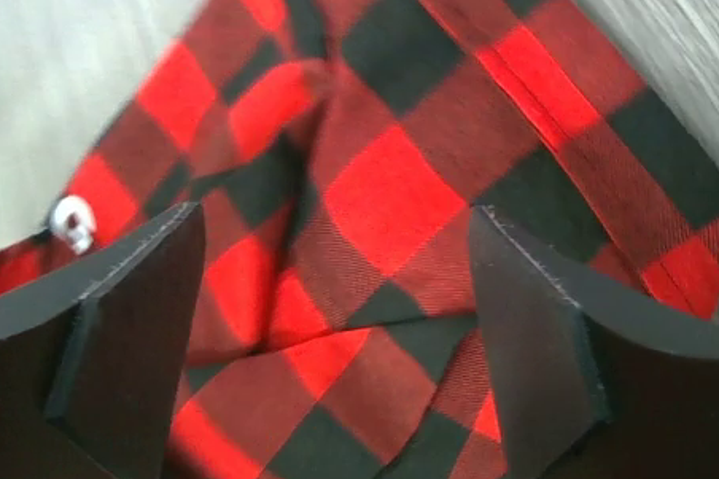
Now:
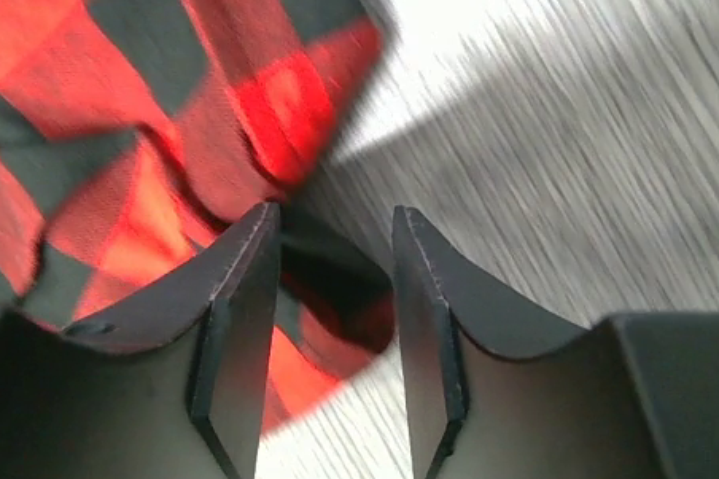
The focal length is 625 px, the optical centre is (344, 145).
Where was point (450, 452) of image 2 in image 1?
on the gripper
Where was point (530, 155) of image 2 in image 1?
out of view
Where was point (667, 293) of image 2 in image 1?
out of view
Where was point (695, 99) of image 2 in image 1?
out of view
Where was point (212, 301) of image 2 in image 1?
on the gripper
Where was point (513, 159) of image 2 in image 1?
out of view
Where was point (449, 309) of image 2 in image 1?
on the gripper
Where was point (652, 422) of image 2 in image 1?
on the gripper
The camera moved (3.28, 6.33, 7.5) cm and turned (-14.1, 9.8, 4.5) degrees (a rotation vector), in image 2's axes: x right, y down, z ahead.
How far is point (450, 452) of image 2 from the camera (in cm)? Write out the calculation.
Match in image 1: it moves with the camera, so can't triangulate
Estimated depth ≈ 6.7 cm
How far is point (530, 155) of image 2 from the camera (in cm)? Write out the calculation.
Match in image 1: out of view, so can't triangulate
Estimated depth ≈ 14.4 cm
